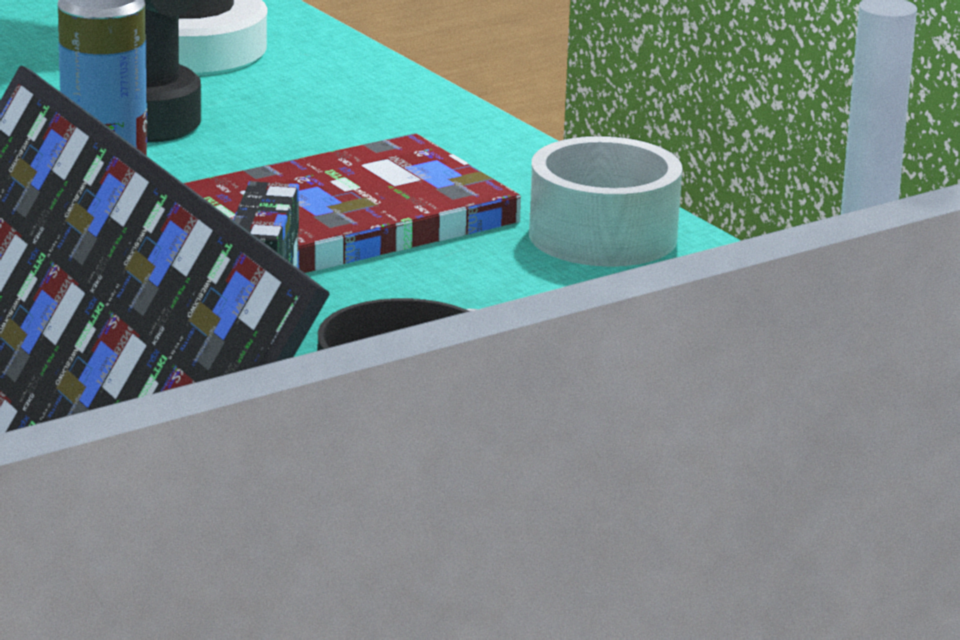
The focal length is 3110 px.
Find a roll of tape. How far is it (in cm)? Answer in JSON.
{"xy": [605, 201], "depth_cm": 187.4}
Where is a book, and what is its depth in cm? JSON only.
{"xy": [376, 199], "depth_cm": 192.9}
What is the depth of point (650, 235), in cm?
189.3
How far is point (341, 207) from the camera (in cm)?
191.5
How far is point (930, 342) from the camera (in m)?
1.24
